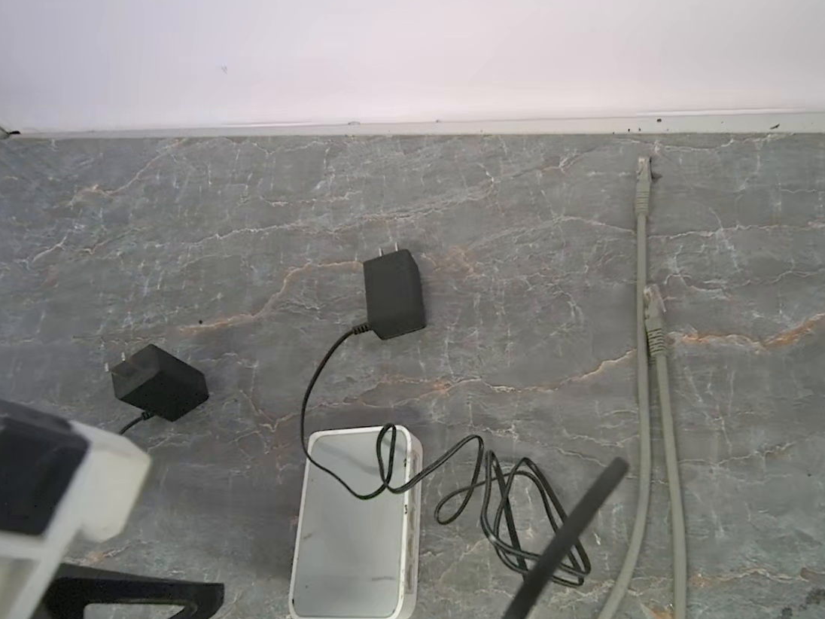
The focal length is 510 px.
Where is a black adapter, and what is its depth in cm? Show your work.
Pixel: (390, 272)
Edge pixels: (387, 253), (399, 335)
Span in the image = √((399 - 387)² + (335 - 253)²) = 83 px
True span ≈ 5.5 cm
Distance = focal length × true span / span in the image = 510 × 5.5 / 83 = 33.8 cm
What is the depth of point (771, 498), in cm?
26.9
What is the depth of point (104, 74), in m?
0.502
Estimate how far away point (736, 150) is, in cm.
35.2
